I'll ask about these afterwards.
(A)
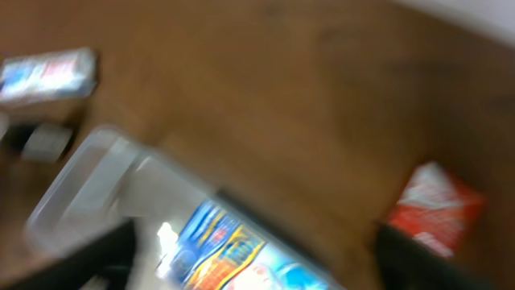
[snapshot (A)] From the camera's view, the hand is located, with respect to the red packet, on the left.
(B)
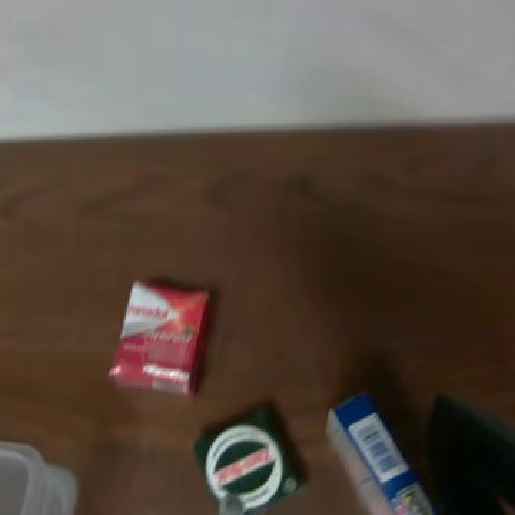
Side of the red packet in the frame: left.
